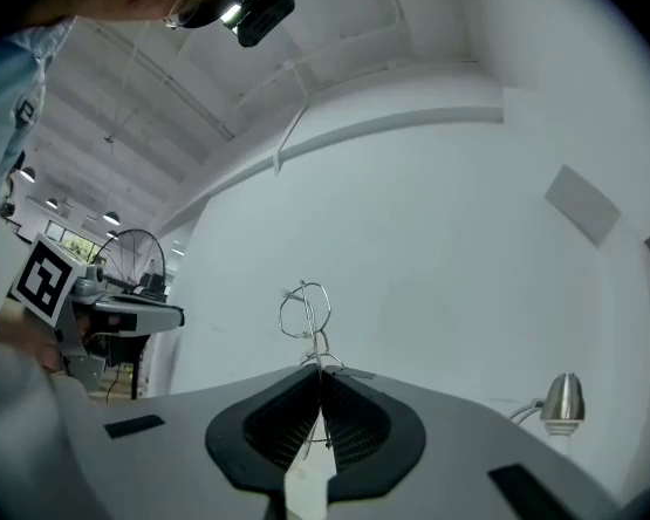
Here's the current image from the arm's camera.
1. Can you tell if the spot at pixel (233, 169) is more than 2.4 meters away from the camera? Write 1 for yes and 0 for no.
0
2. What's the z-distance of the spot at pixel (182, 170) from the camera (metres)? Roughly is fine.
Around 2.94 meters
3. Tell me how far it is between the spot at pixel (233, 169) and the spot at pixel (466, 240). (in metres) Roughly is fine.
Around 1.67 meters
